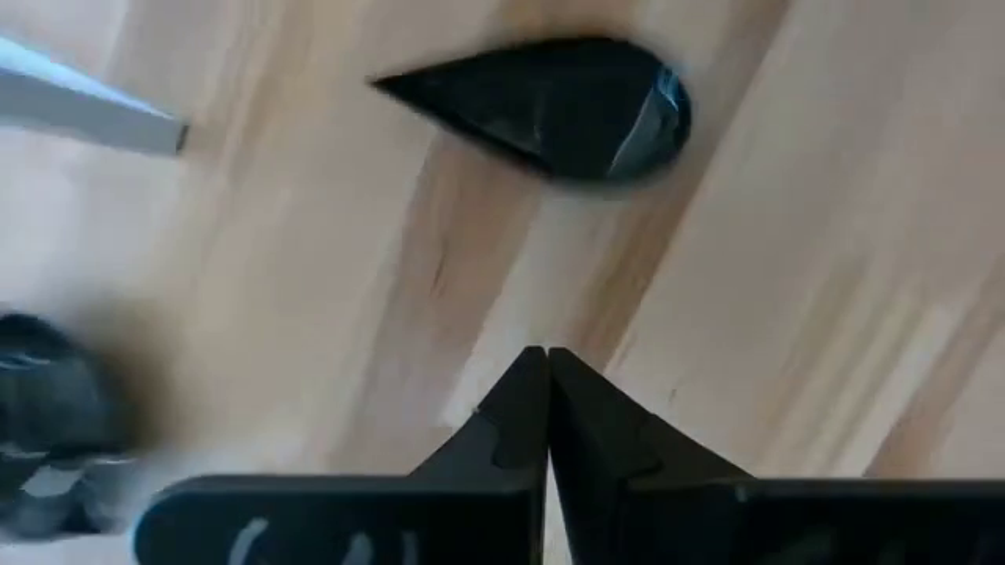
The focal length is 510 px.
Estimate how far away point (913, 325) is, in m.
0.153
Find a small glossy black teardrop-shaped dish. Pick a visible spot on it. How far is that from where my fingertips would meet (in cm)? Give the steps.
Where the fingertips would meet: pixel (553, 376), depth ≈ 11.0 cm
Small glossy black teardrop-shaped dish: pixel (548, 107), depth ≈ 15.9 cm
Ahead = object depth - fingertip depth = 15.9 - 11.0 = 4.9 cm
Right of the fingertips ≈ 0.3 cm
Down from the fingertips ≈ -7.5 cm
Total distance = sqrt(ahead^2 + right^2 + down^2) = sqrt(4.9^2 + 0.3^2 + (-7.5)^2) = 9.0 cm
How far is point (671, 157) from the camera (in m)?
0.162
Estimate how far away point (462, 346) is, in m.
0.184
